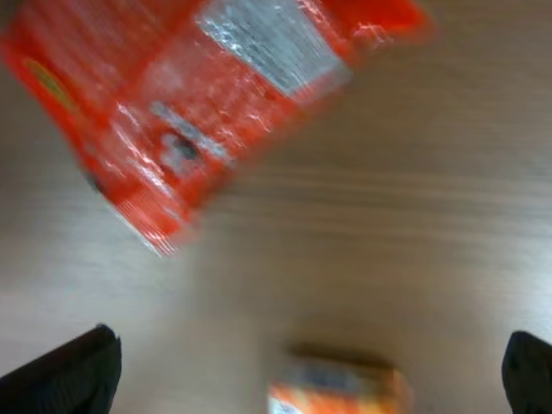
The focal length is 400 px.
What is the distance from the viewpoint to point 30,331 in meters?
0.311

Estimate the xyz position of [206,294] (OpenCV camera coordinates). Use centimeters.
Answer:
(-4.0, 5.2, 24.3)

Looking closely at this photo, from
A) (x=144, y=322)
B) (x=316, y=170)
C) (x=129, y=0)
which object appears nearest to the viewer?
(x=129, y=0)

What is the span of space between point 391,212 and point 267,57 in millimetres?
90

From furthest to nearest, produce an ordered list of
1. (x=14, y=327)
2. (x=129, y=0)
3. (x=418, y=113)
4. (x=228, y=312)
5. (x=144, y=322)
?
(x=14, y=327), (x=144, y=322), (x=228, y=312), (x=418, y=113), (x=129, y=0)

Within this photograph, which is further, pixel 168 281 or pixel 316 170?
pixel 168 281

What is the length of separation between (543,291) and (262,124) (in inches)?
6.01

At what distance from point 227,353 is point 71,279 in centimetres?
11.2

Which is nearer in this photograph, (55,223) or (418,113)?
(418,113)

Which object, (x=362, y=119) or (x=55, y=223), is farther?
(x=55, y=223)

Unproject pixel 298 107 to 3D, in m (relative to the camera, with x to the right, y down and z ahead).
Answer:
(0.010, -0.043, 0.175)

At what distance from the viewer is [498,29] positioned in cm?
13.8

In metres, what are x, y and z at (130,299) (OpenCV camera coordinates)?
(-0.091, 0.058, 0.263)

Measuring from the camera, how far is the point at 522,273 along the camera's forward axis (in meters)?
0.179

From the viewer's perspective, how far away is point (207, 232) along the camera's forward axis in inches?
8.69

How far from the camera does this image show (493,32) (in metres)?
0.139

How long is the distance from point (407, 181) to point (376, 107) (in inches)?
1.42

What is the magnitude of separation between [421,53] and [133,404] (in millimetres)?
319

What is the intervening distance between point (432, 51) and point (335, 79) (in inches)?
1.54

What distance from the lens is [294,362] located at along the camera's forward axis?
24.3 centimetres

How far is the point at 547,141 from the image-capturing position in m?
0.150

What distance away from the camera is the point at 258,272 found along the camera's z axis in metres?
0.223

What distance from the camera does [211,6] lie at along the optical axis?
13.4 centimetres
